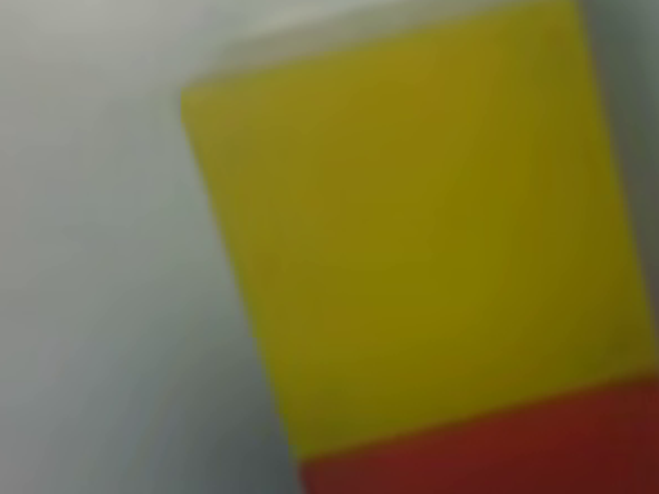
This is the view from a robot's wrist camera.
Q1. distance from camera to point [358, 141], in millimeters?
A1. Depth: 134 millimeters.

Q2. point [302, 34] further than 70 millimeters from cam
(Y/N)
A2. Y.

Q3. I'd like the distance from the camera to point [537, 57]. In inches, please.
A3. I'd estimate 5.2 inches.

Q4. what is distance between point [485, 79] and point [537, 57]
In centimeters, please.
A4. About 0.5 centimeters, straight-line.

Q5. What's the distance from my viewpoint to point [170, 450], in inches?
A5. Close to 6.8 inches.

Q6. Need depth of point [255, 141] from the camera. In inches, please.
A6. I'd say 5.3 inches.

